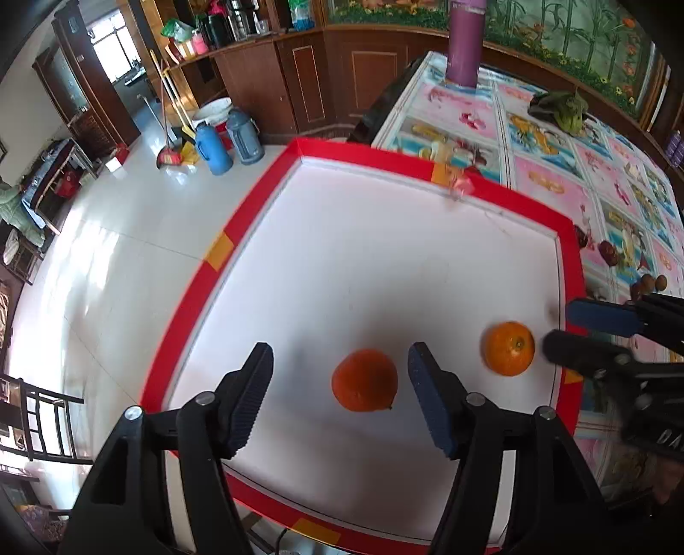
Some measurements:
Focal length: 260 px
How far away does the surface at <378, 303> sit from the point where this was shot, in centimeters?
Looks like 16.5 cm.
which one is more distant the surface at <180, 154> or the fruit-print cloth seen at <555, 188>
Looks like the surface at <180, 154>.
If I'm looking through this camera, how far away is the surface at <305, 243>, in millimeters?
Looks like 190 mm.
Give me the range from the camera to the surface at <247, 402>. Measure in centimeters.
Maybe 8.1 cm.
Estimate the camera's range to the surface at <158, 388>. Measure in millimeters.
138 mm from the camera.
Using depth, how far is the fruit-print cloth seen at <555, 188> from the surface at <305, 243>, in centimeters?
Around 29.6 cm.
